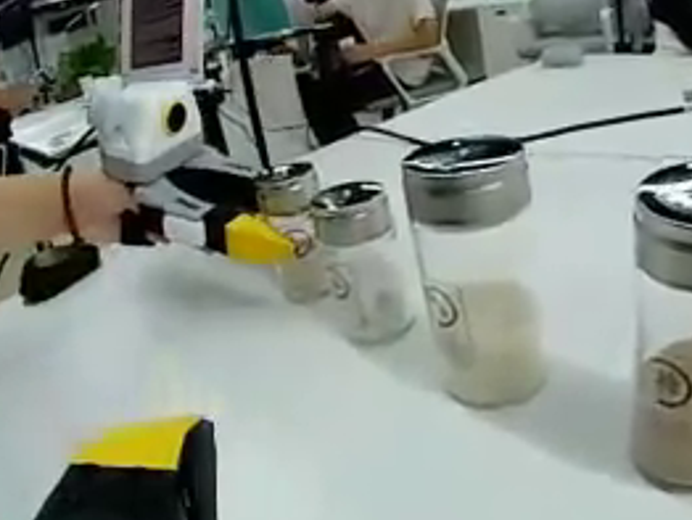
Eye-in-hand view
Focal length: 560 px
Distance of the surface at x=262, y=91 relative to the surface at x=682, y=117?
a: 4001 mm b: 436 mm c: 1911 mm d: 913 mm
c
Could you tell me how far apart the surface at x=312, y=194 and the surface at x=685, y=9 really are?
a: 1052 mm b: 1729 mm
a
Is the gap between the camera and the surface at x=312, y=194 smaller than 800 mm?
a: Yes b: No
a
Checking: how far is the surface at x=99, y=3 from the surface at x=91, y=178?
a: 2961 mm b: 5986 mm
b
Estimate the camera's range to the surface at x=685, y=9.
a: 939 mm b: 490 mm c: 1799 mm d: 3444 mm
a
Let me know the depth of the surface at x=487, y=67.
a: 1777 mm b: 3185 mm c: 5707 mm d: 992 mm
b
